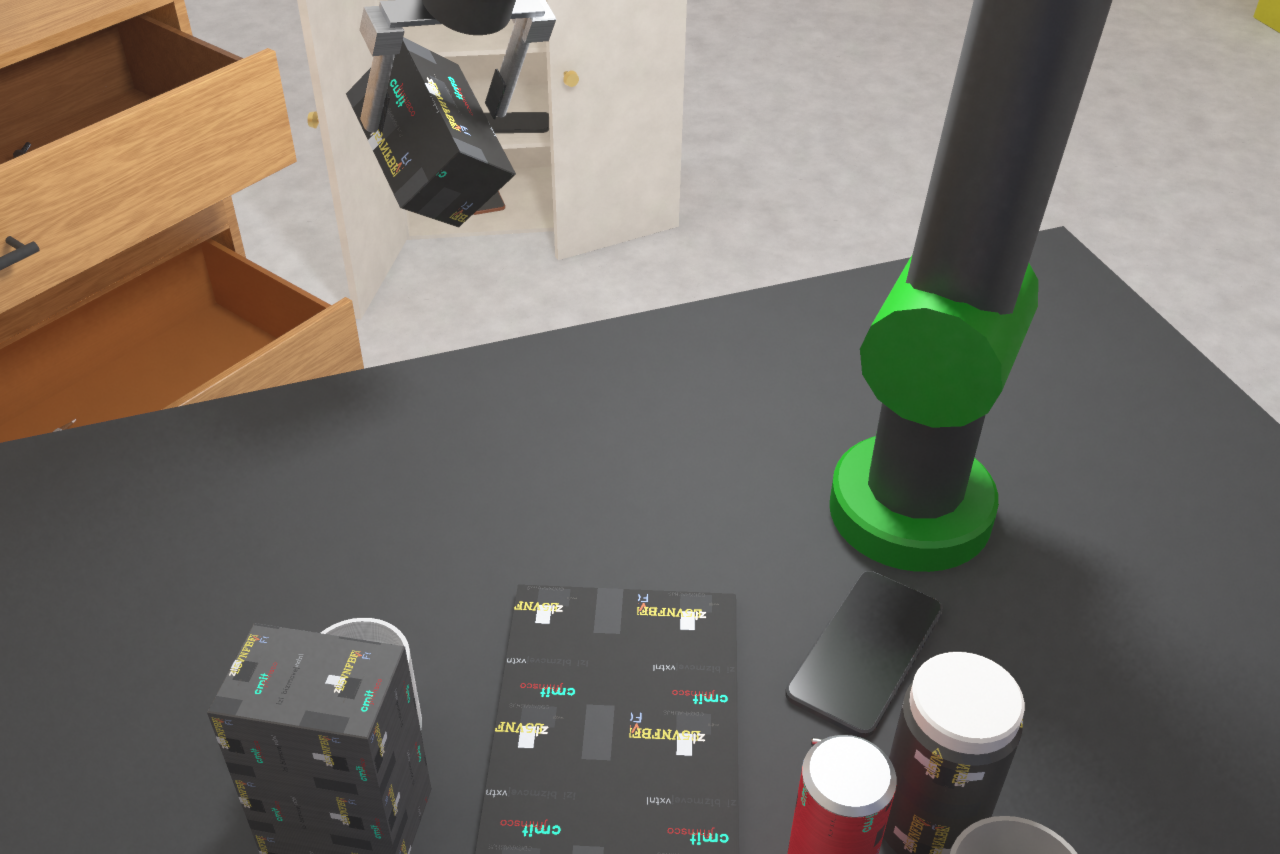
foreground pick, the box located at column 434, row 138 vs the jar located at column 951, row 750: jar
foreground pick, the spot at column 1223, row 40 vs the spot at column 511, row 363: spot at column 511, row 363
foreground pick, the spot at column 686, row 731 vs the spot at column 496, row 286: spot at column 686, row 731
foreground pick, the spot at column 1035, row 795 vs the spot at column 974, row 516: spot at column 1035, row 795
